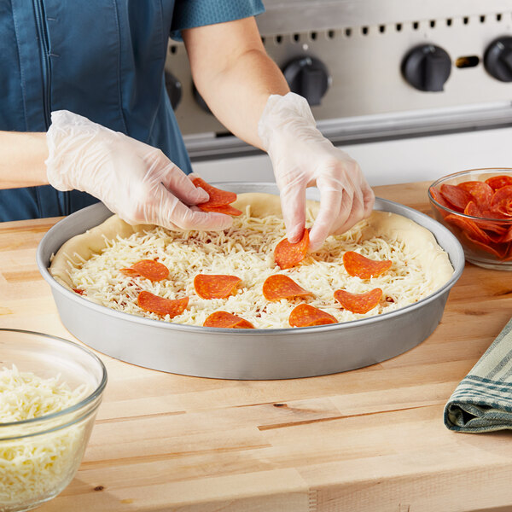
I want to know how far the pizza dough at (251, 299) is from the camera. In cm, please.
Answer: 100.3 centimeters
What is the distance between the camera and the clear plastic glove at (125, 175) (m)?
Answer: 1.052 meters
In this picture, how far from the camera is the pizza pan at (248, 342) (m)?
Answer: 0.890 meters
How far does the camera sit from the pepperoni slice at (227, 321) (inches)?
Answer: 37.2 inches
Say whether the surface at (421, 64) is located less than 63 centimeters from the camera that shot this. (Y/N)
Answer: N
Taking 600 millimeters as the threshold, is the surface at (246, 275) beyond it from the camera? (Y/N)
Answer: Y
